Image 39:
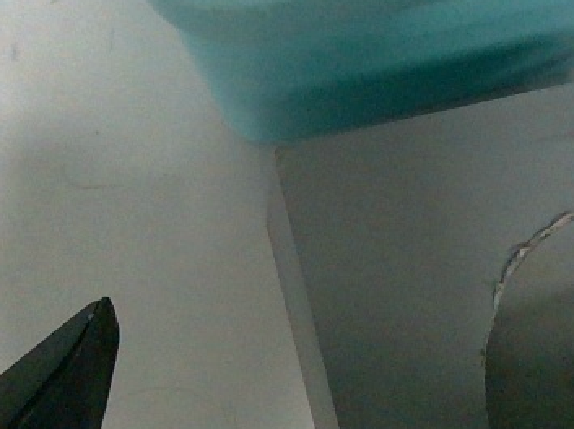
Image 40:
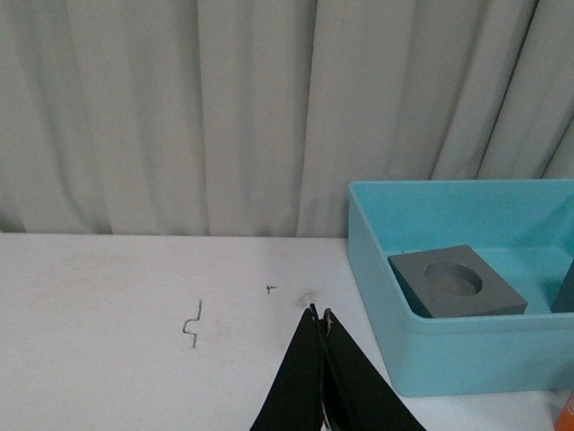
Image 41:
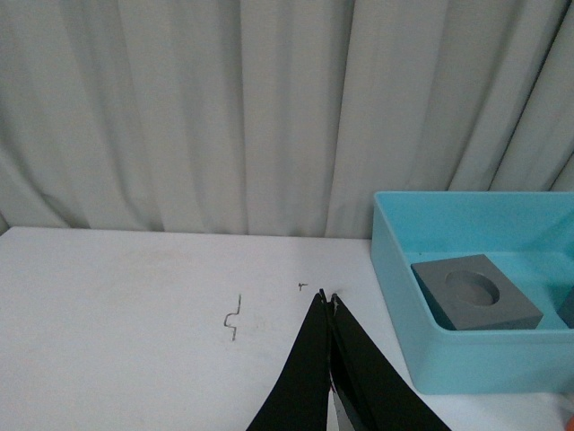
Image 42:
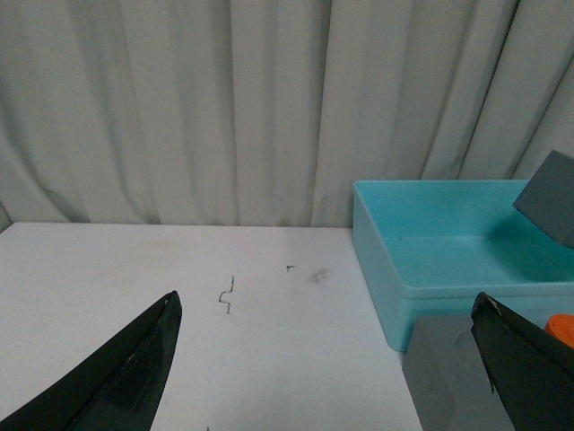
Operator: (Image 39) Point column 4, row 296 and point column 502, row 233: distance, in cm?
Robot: 12.9 centimeters
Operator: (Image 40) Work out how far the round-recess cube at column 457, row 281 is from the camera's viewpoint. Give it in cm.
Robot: 42.4 centimeters
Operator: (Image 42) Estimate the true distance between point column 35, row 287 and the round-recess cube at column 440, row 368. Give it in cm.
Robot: 50.9 centimeters
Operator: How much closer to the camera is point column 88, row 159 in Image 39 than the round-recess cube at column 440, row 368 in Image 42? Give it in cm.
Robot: 11.8 centimeters
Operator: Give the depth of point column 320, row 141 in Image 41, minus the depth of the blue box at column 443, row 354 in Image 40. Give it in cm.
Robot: 11.3 centimeters
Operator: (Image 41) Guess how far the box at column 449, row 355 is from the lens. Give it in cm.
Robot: 31.2 centimeters
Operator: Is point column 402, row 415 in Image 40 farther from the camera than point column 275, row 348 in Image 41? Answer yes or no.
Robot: no
